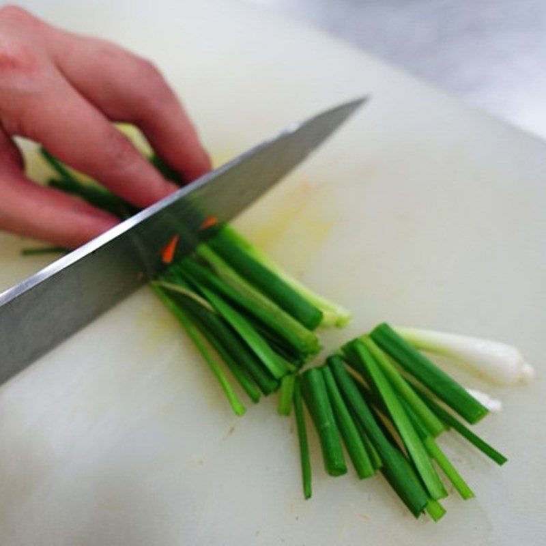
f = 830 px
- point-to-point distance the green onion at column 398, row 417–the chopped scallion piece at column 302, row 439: 0.03 m.
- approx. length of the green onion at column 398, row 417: 0.05 m.
